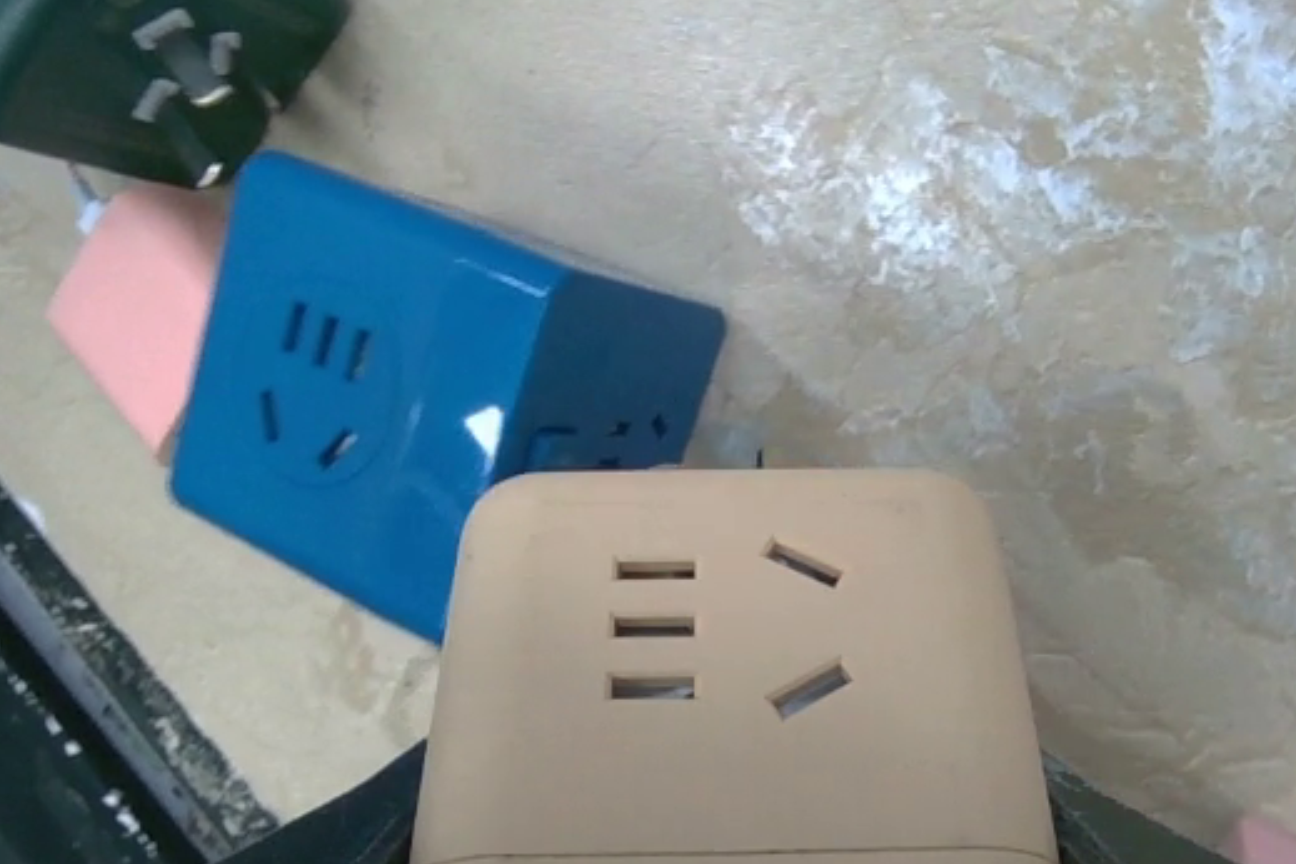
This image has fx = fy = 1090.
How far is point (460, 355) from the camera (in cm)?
14.9
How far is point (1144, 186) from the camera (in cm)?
17.1
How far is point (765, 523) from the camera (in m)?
0.108
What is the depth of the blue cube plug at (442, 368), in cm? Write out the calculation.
True size ≈ 5.8 cm
Edges: (357, 604), (492, 230)
Size in the image = √((492 − 357)² + (604 − 230)²) = 398 px
Distance = focal length × true size ÷ size in the image = 1090 × 5.8 ÷ 398 = 15.9 cm
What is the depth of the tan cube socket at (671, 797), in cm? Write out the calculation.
True size ≈ 5.4 cm
Edges: (420, 795), (1047, 801)
Size in the image = √((1047 − 420)² + (801 − 795)²) = 627 px
Distance = focal length × true size ÷ size in the image = 1090 × 5.4 ÷ 627 = 9.4 cm
